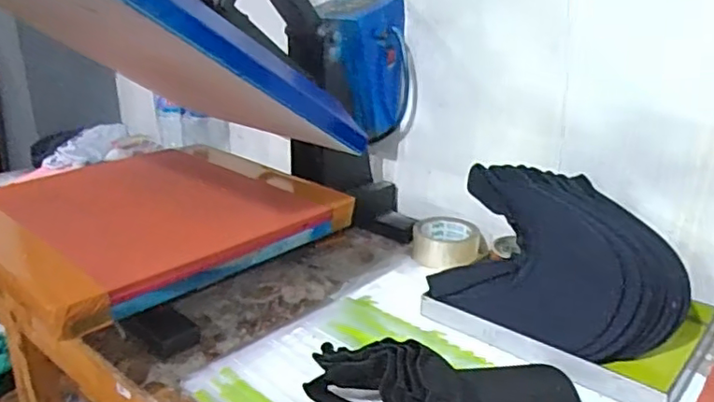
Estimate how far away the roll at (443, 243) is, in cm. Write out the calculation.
Endpoints: (411, 243), (483, 243)
Real span ~ 11.2 cm
Span in the image = 483 - 411 = 72 px
Focal length ~ 610 px
Distance = focal length * real span / span in the image = 610 * 11.2 / 72 = 94.9 cm
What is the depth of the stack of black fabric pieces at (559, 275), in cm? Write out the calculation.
Endpoints: (466, 188), (688, 277)
Real span ~ 28.7 cm
Span in the image = sqrt((688 - 466)**2 + (277 - 188)**2) = 239 px
Distance = focal length * real span / span in the image = 610 * 28.7 / 239 = 73.3 cm
